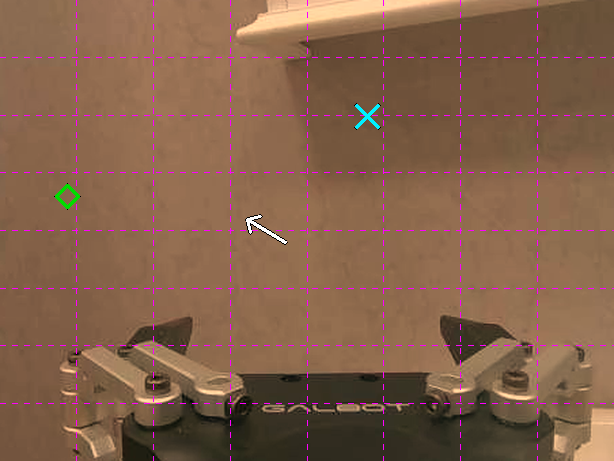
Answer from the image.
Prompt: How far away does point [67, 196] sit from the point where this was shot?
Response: Around 63.5 centimetres

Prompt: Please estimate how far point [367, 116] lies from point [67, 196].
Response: Around 37.4 centimetres

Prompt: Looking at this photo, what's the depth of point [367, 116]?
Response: Around 52.7 centimetres

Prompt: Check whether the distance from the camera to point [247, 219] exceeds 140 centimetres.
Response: No

